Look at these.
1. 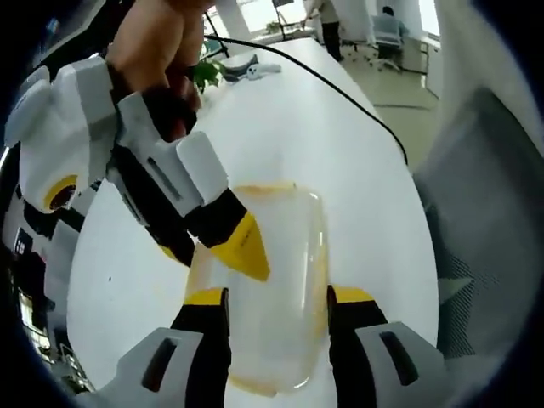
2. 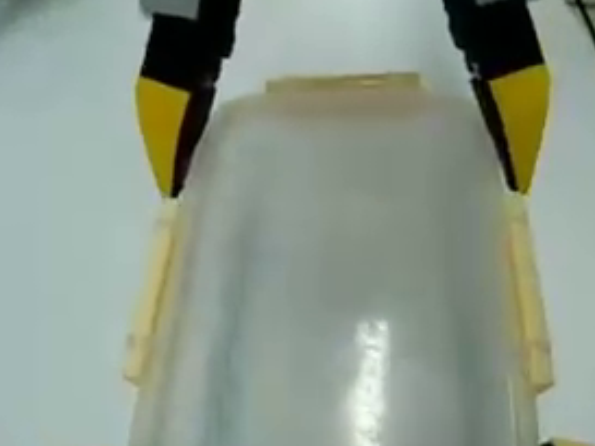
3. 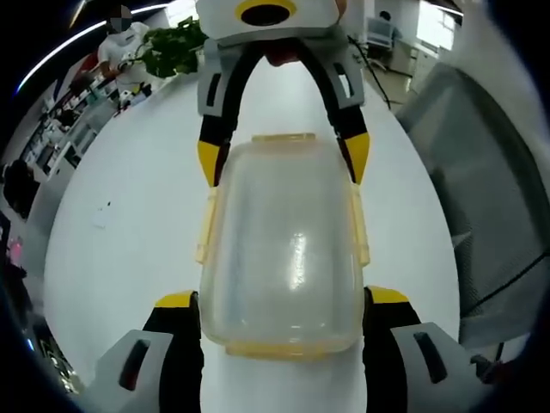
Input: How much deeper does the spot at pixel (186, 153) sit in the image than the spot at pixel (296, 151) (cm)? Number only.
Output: 8.9
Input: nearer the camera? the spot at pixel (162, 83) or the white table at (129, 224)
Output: white table at (129, 224)
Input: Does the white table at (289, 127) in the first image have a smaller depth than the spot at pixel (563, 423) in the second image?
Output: No.
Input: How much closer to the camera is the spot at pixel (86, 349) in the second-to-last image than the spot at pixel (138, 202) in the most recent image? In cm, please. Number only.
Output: 3.6
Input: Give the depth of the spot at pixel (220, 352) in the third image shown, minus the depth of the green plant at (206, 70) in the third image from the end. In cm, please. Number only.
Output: -28.4
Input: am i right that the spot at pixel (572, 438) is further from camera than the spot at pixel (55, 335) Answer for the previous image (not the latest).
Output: No.
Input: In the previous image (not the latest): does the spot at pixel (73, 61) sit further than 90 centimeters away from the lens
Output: No.
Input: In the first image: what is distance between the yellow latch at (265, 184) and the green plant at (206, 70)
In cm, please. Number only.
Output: 47.2
